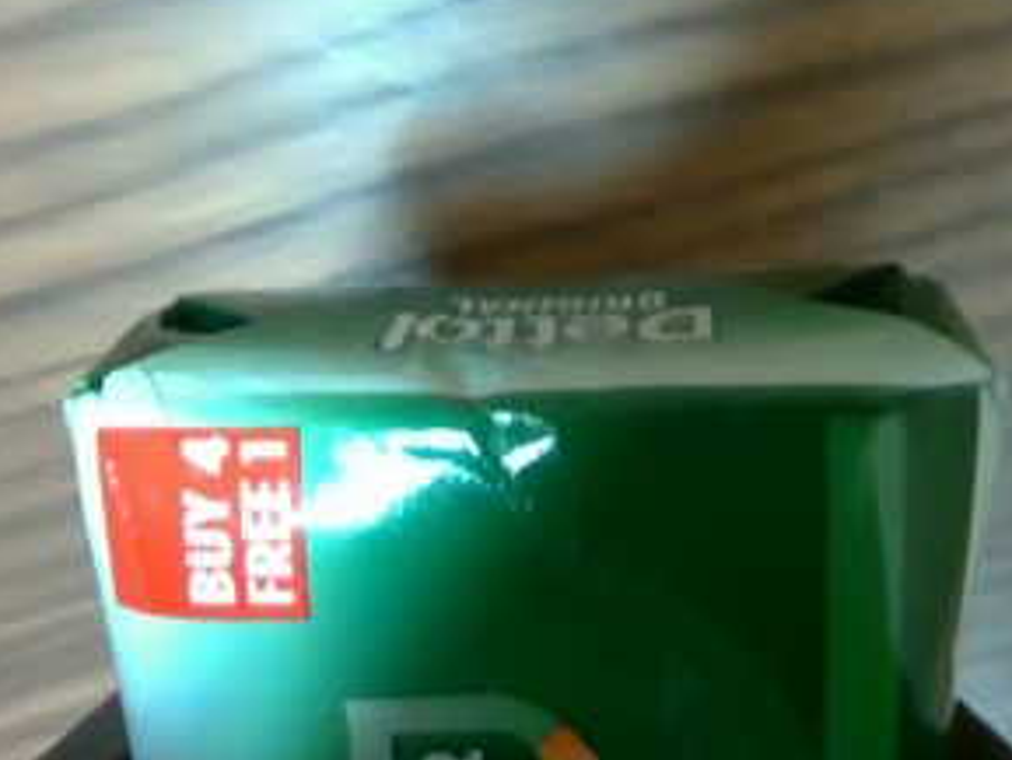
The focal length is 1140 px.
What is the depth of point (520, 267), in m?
0.124
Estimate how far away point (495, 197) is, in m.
0.122
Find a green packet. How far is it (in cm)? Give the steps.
Position in the image: (537, 534)
Opposite edges: (103, 598), (961, 598)
Apparent size = 961 - 103 = 858 px
Real size ~ 5.1 cm
Distance from the camera = focal length * real size / apparent size = 1140 * 5.1 / 858 = 6.8 cm
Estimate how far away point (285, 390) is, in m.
0.063
